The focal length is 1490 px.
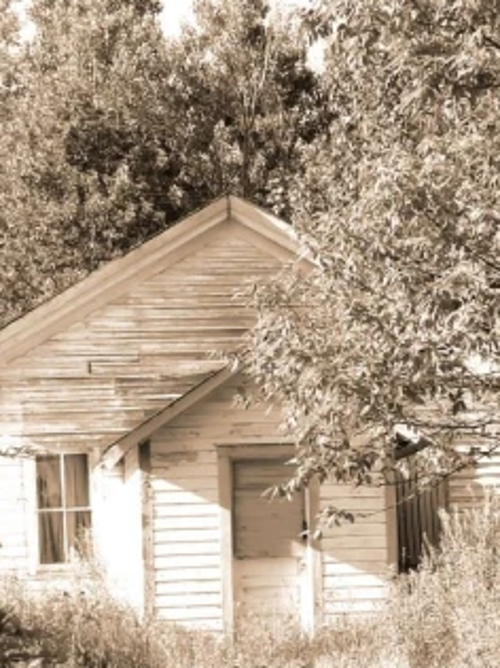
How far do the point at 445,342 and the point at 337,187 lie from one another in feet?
9.69

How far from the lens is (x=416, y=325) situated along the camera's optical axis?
939 centimetres

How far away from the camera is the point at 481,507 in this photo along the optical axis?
1763 cm

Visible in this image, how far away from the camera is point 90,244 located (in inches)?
1442

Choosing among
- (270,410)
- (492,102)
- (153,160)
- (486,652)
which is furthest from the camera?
(153,160)

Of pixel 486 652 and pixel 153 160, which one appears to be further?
pixel 153 160

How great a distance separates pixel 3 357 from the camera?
67.6 feet

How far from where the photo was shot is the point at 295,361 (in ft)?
33.9

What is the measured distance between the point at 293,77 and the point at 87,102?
5.59 meters

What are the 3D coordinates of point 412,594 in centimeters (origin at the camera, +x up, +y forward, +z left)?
(-243, 1378, -152)

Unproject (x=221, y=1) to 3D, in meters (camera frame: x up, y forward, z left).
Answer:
(8.83, 41.04, 0.74)

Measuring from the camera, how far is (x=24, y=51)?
43390 millimetres

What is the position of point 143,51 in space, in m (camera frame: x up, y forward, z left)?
(6.99, 38.37, 2.65)

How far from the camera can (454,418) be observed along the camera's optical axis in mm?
10302

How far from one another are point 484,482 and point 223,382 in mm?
4117

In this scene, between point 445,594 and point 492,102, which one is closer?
point 492,102

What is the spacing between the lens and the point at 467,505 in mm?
18918

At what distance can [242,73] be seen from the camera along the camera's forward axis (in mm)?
39220

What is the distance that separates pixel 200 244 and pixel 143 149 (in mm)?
16583

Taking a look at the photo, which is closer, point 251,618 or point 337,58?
point 337,58

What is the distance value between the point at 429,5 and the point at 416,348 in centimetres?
206

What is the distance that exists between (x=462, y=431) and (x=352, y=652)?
3.30 metres

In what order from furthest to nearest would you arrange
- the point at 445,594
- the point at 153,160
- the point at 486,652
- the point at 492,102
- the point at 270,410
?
the point at 153,160
the point at 270,410
the point at 445,594
the point at 492,102
the point at 486,652
